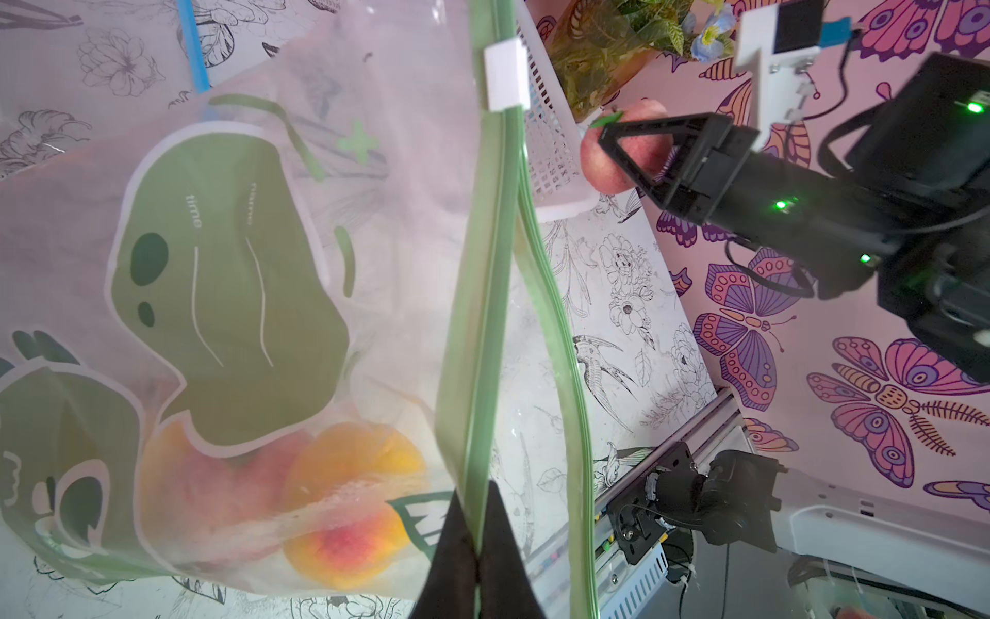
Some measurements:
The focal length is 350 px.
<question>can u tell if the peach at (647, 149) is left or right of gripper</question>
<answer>right</answer>
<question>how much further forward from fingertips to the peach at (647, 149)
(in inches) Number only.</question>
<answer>9</answer>
